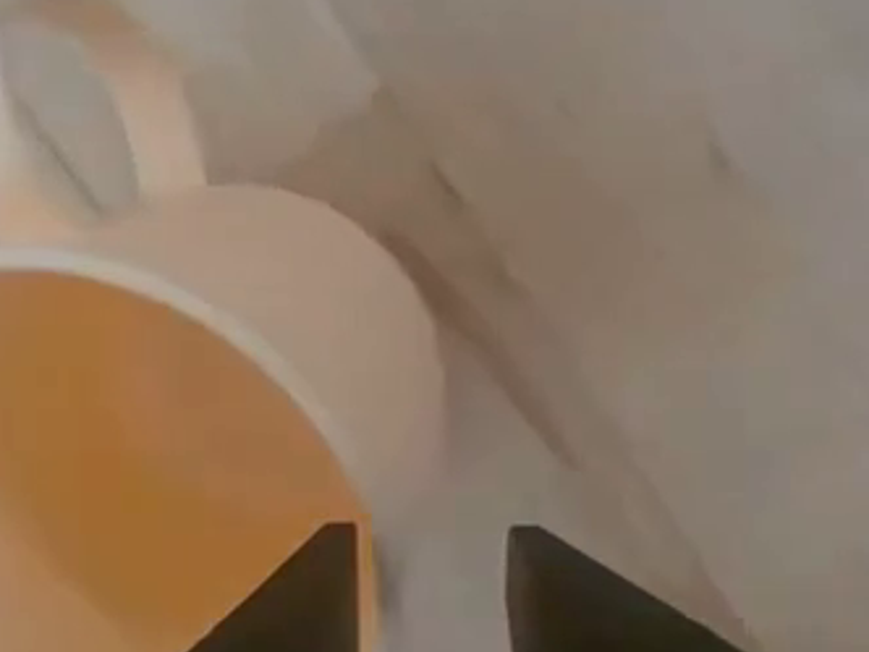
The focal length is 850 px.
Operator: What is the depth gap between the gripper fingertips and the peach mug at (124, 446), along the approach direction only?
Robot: ~2.6 inches
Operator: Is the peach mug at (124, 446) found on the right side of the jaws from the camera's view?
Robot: nope
